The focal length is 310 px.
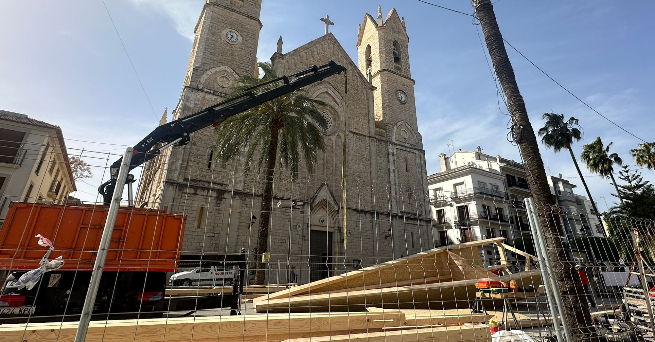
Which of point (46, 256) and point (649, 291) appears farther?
point (649, 291)

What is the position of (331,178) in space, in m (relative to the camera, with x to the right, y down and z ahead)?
(0.24, 0.50, 20.08)

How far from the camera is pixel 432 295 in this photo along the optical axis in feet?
22.9

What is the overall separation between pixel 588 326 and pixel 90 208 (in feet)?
30.8

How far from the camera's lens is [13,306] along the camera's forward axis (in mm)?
6027

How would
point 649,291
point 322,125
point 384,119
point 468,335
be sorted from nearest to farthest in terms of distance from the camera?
1. point 468,335
2. point 649,291
3. point 322,125
4. point 384,119

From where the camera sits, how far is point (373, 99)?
25.4 meters

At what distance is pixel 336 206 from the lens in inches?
752

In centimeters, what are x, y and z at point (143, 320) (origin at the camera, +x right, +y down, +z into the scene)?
(-227, 184, 372)

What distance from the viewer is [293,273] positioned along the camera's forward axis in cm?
1517

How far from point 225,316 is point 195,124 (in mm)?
8247

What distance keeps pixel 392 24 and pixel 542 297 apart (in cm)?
2426

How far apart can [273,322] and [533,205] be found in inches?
148

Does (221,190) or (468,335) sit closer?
(468,335)

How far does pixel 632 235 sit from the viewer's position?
565cm

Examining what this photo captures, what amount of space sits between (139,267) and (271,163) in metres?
8.16

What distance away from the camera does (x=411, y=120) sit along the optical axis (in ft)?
84.1

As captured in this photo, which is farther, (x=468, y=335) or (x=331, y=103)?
(x=331, y=103)

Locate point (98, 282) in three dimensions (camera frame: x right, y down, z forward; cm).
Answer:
(-206, 100, 270)

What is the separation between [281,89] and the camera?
12136 mm

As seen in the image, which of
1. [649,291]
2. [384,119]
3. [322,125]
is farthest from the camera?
[384,119]

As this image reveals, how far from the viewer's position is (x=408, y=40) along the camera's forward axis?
28486 mm

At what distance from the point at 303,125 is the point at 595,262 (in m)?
10.9
